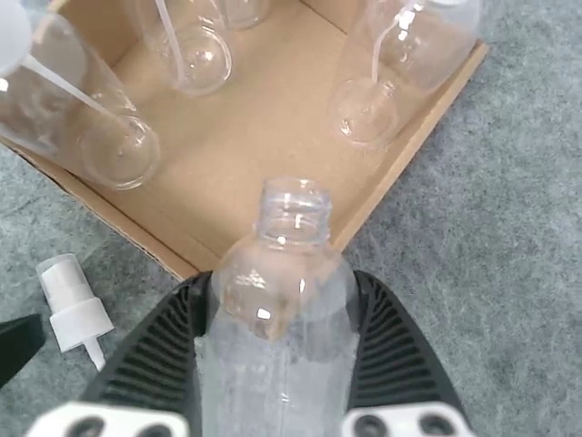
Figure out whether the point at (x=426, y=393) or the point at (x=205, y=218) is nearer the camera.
point at (x=426, y=393)
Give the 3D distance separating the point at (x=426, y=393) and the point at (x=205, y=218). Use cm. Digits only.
15.3
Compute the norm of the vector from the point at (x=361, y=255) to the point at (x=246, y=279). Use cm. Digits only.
10.9
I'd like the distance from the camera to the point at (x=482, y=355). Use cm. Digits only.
21.1
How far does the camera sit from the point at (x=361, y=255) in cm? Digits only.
21.7
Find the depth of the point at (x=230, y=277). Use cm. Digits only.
12.2
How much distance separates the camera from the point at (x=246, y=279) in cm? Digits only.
11.9
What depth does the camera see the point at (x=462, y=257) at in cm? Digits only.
21.9
